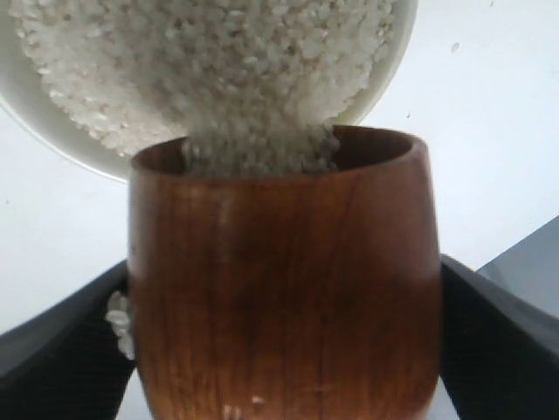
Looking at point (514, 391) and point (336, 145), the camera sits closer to point (514, 391).
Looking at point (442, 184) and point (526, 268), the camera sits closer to point (442, 184).
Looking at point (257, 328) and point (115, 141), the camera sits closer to point (257, 328).
